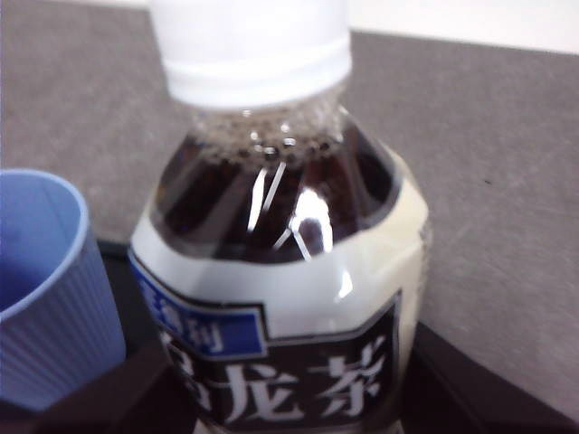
the bottle near (280, 298) depth from viewpoint: 6 cm
the surface at (543, 270) depth: 29 cm
the surface at (463, 175) to the bottle near (280, 298) straight line: 34 cm
farther of the surface at (199, 238) and the surface at (502, 363): the surface at (502, 363)
distance from camera to the surface at (540, 161): 38 cm
the surface at (327, 351) distance to camera: 6 cm
